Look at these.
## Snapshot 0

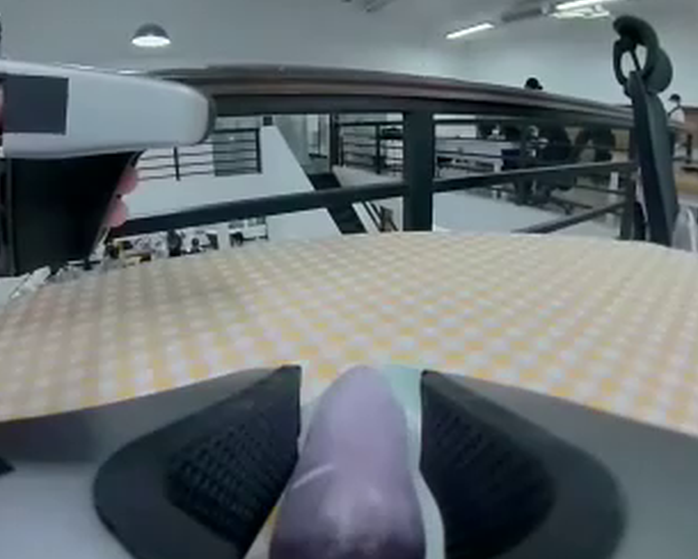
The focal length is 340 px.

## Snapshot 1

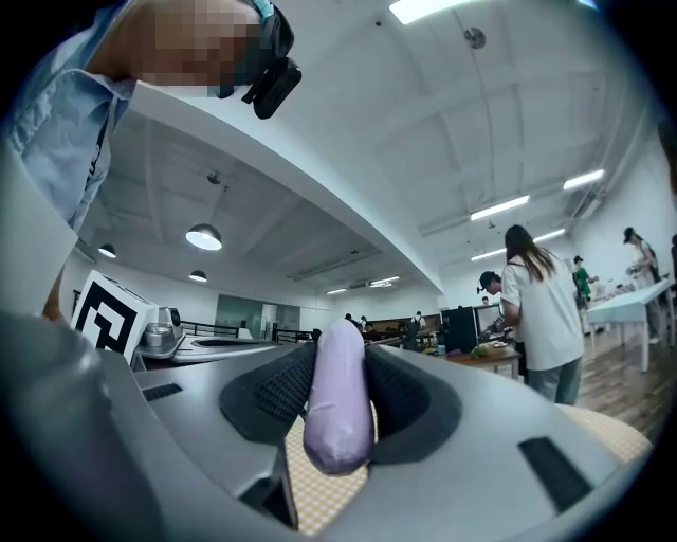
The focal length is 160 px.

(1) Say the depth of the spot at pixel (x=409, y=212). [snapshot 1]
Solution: Approximately 11.2 feet.
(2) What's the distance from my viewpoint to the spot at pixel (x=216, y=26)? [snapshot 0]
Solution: Approximately 14.9 feet.
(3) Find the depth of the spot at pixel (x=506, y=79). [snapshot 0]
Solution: Approximately 18.4 feet.
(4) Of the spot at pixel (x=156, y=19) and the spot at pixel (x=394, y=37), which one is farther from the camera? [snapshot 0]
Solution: The spot at pixel (x=394, y=37).
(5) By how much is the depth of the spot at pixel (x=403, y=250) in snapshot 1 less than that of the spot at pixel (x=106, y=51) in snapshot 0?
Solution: 6.1 feet.
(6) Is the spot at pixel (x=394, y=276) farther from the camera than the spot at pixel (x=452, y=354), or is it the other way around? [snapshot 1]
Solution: The spot at pixel (x=394, y=276).
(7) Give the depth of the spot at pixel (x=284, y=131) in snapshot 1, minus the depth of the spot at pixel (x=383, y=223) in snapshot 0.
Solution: -14.0 feet.
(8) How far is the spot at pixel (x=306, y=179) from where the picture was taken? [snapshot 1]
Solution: Approximately 3.6 feet.
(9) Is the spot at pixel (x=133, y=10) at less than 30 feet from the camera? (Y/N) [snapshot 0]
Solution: Y.
